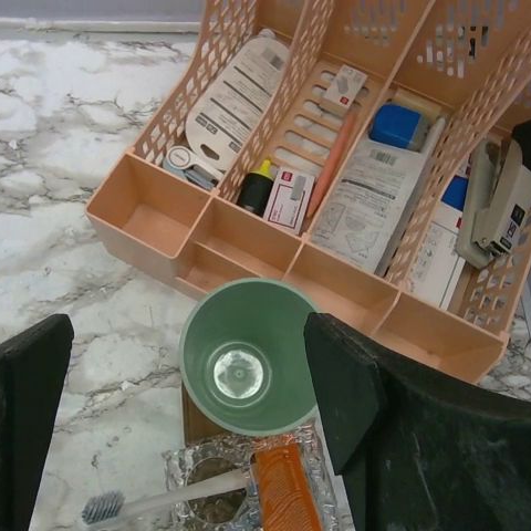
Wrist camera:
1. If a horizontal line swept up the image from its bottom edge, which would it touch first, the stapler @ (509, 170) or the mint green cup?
the mint green cup
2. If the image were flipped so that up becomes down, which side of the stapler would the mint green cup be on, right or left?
left
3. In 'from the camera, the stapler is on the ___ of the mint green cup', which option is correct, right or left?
right
